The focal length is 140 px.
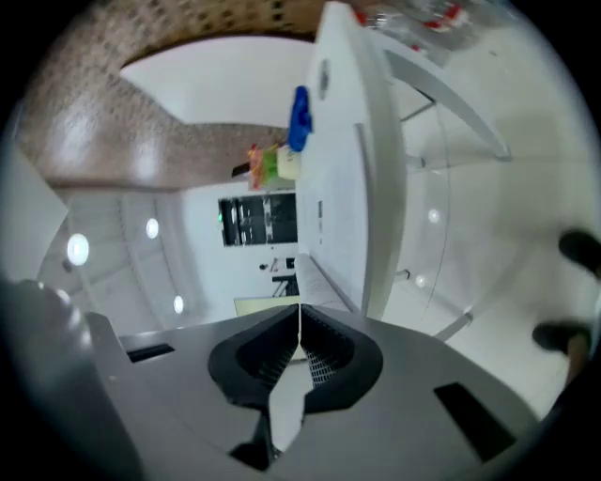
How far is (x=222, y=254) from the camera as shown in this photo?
519.6 cm

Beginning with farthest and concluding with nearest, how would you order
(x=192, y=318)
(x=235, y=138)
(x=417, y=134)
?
(x=192, y=318)
(x=235, y=138)
(x=417, y=134)

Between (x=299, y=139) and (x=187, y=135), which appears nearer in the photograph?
(x=299, y=139)

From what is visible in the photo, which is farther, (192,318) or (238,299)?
(192,318)

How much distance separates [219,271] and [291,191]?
437.8 cm

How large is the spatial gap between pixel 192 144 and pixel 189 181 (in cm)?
280.6

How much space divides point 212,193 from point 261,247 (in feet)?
9.238

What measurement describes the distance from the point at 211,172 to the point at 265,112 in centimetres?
298.9

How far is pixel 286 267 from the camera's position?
220.19 inches

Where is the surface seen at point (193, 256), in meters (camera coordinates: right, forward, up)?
(-4.473, 5.026, -0.826)

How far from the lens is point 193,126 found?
3.635 feet

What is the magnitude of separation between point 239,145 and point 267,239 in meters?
3.845

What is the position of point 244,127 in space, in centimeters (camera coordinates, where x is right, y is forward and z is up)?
(-68.7, 139.6, 132.9)

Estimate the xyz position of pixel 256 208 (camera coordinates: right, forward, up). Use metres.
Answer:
(-1.663, 5.108, 1.062)

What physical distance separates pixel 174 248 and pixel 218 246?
6.998 ft

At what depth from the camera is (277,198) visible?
16.843ft

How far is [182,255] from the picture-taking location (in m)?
4.939

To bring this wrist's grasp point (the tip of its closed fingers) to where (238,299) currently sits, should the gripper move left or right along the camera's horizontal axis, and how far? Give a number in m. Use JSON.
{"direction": "left", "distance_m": 1.089}

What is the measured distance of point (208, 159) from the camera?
2186 millimetres

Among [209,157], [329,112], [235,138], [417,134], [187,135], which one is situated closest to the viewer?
[329,112]

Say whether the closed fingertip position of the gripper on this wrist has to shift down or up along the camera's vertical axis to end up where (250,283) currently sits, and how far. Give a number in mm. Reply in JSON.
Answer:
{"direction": "down", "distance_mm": 1914}

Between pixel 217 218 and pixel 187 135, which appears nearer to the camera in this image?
pixel 187 135

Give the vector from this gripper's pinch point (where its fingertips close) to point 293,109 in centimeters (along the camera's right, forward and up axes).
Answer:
(-1.0, 15.3, 34.6)

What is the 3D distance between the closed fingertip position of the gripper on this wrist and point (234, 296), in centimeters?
669.4

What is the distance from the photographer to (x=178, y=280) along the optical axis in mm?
5042

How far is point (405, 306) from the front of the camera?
32.46 inches

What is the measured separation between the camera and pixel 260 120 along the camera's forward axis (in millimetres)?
1016
